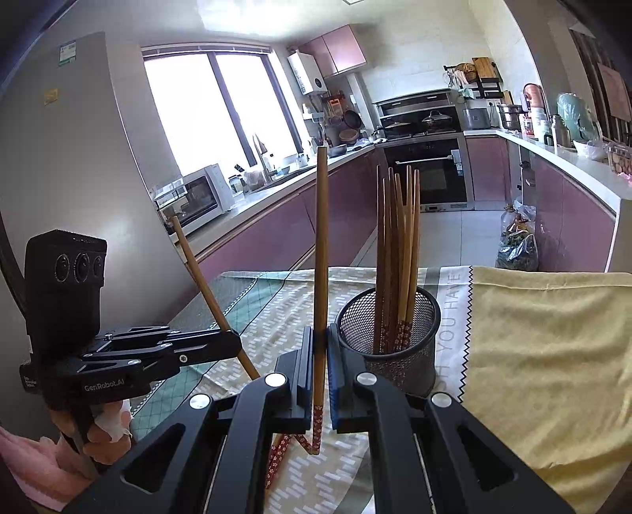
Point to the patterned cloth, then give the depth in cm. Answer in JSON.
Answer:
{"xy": [450, 312], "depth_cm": 28.0}

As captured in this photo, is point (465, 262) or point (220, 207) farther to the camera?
point (465, 262)

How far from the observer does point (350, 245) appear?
5.724ft

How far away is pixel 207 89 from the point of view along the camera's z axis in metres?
1.37

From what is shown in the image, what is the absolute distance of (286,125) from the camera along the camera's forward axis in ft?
7.12

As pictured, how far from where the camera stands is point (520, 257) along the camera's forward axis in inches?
35.79

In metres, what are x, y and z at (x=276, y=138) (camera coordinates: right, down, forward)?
(-0.396, -1.303, 2.068)

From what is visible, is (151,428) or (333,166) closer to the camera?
(151,428)

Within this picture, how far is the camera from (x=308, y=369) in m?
0.09

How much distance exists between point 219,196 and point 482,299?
107.7 cm

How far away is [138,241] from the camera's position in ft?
1.78

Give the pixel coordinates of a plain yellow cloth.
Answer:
(553, 356)

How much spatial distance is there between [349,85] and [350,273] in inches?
112.98

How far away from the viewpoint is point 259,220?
1.03 m

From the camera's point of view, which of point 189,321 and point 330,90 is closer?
point 189,321

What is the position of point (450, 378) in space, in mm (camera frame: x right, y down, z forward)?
(138, 109, 208)

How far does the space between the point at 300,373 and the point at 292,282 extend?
399 millimetres

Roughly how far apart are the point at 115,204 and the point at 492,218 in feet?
8.33

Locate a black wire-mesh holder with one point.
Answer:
(416, 370)

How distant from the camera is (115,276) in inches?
19.30
